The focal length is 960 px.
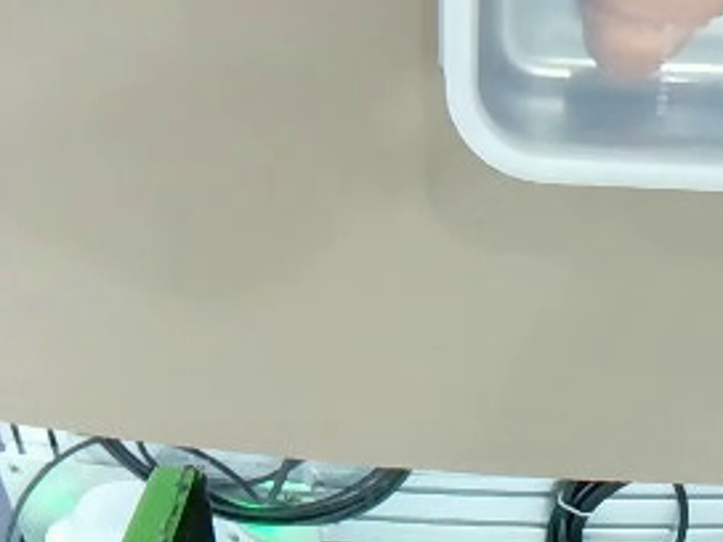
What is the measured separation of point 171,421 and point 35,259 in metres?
0.100

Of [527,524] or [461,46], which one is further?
[527,524]

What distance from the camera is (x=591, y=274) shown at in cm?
37.6

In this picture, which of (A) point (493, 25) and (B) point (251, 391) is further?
(B) point (251, 391)

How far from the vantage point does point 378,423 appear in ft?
1.416

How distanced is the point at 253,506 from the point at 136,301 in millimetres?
267

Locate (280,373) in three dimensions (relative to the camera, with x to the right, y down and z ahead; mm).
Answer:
(-36, 45, 424)

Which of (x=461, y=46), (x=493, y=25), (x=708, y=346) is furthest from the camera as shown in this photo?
(x=708, y=346)

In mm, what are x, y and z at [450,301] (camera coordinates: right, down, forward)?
(36, 13, 392)

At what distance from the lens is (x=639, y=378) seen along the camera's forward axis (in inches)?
15.73

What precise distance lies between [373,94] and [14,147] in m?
0.154

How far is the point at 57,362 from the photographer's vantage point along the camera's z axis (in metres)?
0.441

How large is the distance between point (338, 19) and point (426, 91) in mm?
41

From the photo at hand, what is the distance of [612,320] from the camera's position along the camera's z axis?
0.386 metres

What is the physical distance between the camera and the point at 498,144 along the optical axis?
29.8 centimetres

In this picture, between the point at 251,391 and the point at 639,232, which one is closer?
the point at 639,232

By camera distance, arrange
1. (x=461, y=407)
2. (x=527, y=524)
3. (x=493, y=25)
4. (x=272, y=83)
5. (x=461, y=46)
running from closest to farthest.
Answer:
(x=461, y=46) → (x=493, y=25) → (x=272, y=83) → (x=461, y=407) → (x=527, y=524)

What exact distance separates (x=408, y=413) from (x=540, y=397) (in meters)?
0.059

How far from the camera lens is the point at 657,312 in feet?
1.248

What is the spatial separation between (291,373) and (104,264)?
94 mm

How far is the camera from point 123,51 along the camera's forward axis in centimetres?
35.5

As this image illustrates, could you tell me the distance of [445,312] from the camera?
0.395 meters

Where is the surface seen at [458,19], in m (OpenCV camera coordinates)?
(0.029, -0.078, 0.290)
